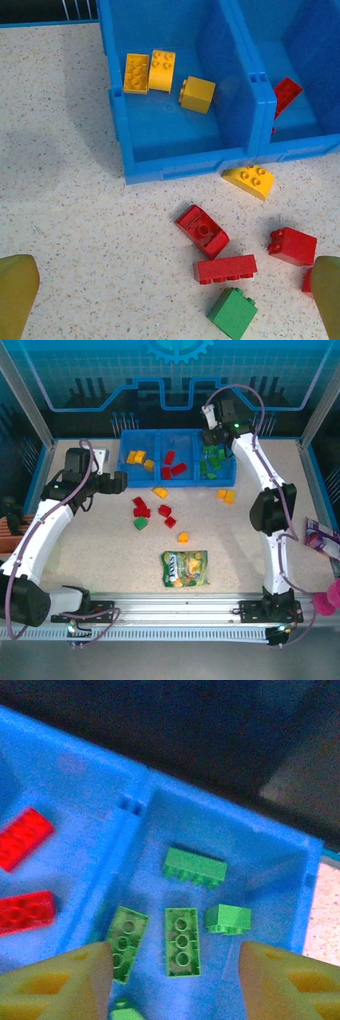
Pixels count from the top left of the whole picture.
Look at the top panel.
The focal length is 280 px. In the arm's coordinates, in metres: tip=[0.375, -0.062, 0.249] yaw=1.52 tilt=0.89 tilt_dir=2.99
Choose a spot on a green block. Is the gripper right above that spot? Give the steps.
Green block: at (232, 312)
Going straight down, the gripper lands at: (148, 284)
Offset right in the picture: about 0.085 m
Offset up in the picture: about -0.026 m
Picture right, in the arm's axes = (cos(yaw), sin(yaw)) = (cos(1.52), sin(1.52)) = (0.051, 0.999)
Picture up, in the arm's axes = (-sin(yaw), cos(yaw)) = (-0.999, 0.051)
Move = offset right * picture right + offset up * picture up = 0.085 * (0.051, 0.999) + (-0.026) * (-0.999, 0.051) = (0.030, 0.084) m
New position = tip + move = (0.375, -0.062) + (0.030, 0.084) = (0.405, 0.022) m
Distance to move = sqrt(0.030^2 + 0.084^2) = 0.089 m
Lined up (within 0.02 m)? 0.089 >= 0.02, so no
